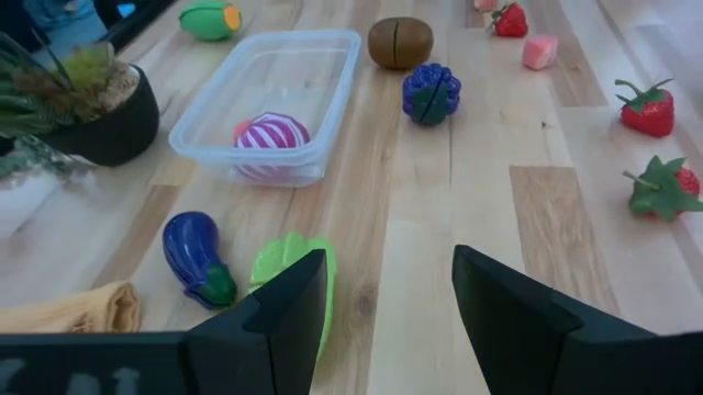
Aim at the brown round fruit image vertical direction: Up.
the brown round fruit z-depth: 13.6 inches.
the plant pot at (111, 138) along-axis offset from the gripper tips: 8.0 inches.
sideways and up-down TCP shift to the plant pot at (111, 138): 8.6 inches left; 0.1 inches up.
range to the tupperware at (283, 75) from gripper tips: 13.6 inches.
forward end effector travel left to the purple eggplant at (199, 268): 3.7 inches.
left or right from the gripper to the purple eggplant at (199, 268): Left.
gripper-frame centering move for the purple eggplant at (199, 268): 4.2 inches left; 2.3 inches down.
